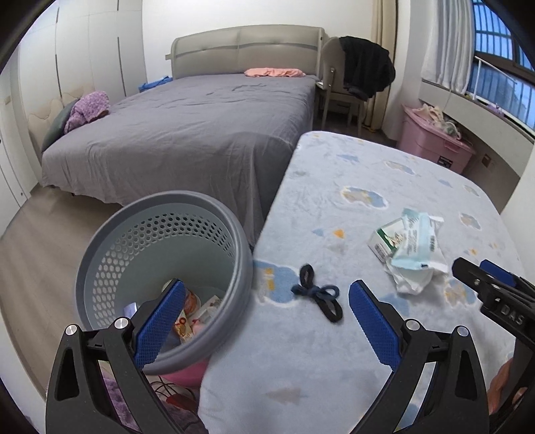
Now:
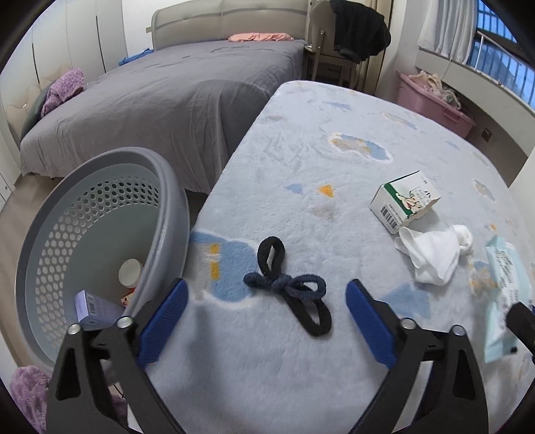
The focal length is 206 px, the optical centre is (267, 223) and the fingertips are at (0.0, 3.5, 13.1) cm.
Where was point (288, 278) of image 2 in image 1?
[317, 288]
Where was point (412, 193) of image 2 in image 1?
[397, 234]
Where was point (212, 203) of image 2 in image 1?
[264, 242]
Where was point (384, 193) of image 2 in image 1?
[376, 235]
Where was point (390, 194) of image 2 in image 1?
[380, 236]
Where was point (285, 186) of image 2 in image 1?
[312, 230]
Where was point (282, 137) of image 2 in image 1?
[306, 191]
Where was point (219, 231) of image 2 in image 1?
[271, 260]
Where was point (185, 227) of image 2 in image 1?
[249, 258]
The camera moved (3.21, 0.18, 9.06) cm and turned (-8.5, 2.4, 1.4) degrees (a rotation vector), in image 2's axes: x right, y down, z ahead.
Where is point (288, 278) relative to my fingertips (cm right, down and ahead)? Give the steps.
In image 1: (317, 288)
Lens distortion: too large to triangulate
Depth by eye ≈ 12.2 cm
Right of the camera = (x - centre x) · depth / focal length = (288 - 267) · 12.2 / 206 = 1.2 cm
Down from the camera = (y - centre y) · depth / focal length = (278 - 223) · 12.2 / 206 = 3.3 cm
From the fingertips = (right, down, depth) - fingertips = (1.2, 3.3, 12.2) - (0.0, 3.5, 13.1) = (1.2, -0.2, -0.9) cm
Between the fingers? yes
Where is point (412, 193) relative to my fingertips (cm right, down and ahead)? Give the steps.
In image 1: (397, 234)
Lens distortion: noticeable, but triangulation still works here
Corrected for the turn = (397, 234) rotated by (8.5, -2.4, -1.4) degrees = (386, 200)
Parallax in x = 386 - 412 = -26 px
Pixels from centre = 386 - 267 = 119 px
Depth = (focal length · move right - pixels from centre · move ahead) / parallax = (206 · 3.21 - 119 · 9.06) / (-26) = (661.26 - 1078.14) / (-26) = -416.88 / (-26) = 16.0 cm
Right of the camera ≈ 13.8 cm
Down from the camera ≈ -2.9 cm
From the fingertips = (right, down, depth) - fingertips = (13.8, -2.9, 16.0) - (0.0, 3.5, 13.1) = (13.8, -6.4, 2.9) cm
Between the fingers? no
